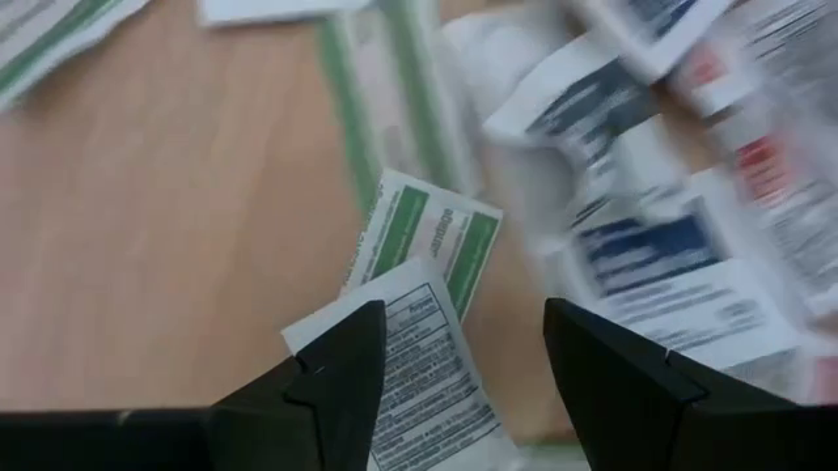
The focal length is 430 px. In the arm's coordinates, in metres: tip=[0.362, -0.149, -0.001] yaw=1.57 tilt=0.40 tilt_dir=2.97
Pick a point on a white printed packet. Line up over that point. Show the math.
White printed packet: pixel (428, 223)
Spot straight below the gripper: (461, 313)
Error right in the picture ≈ -0.008 m
Error up in the picture ≈ 0.023 m
Picture right, in the arm's axes = (cos(yaw), sin(yaw)) = (cos(1.57), sin(1.57)) = (0.001, 1.000)
Picture up, in the arm's axes = (-sin(yaw), cos(yaw)) = (-1.000, 0.001)
Move = error right × picture right + error up × picture up = -0.008 × (0.001, 1.000) + 0.023 × (-1.000, 0.001) = (-0.023, -0.008) m
Target = tip + move = (0.362, -0.149) + (-0.023, -0.008) = (0.339, -0.157) m
Length of the move = √((-0.023)² + (-0.008)²) = 0.024 m
Lined up before moving (within 0.02 m)? 0.024 ≥ 0.02, so no
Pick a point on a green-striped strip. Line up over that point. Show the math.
Green-striped strip: pixel (414, 198)
Spot straight below the gripper: (461, 313)
Error right in the picture ≈ -0.012 m
Error up in the picture ≈ 0.030 m
Picture right, in the arm's axes = (cos(yaw), sin(yaw)) = (cos(1.57), sin(1.57)) = (0.001, 1.000)
Picture up, in the arm's axes = (-sin(yaw), cos(yaw)) = (-1.000, 0.001)
Move = error right × picture right + error up × picture up = -0.012 × (0.001, 1.000) + 0.030 × (-1.000, 0.001) = (-0.030, -0.012) m
Target = tip + move = (0.362, -0.149) + (-0.030, -0.012) = (0.332, -0.161) m
Length of the move = √((-0.030)² + (-0.012)²) = 0.032 m
Lined up before moving (within 0.02 m)? 0.032 ≥ 0.02, so no
